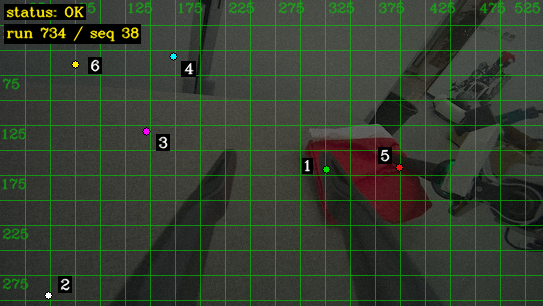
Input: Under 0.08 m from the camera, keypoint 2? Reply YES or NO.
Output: NO
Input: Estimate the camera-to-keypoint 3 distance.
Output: Approximately 0.282 m
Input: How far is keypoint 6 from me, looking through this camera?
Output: Approximately 0.560 m
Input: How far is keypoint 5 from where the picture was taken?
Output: Approximately 0.316 m
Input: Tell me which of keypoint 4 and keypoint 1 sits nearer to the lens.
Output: Keypoint 1
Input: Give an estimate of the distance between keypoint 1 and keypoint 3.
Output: Approximately 0.274 m
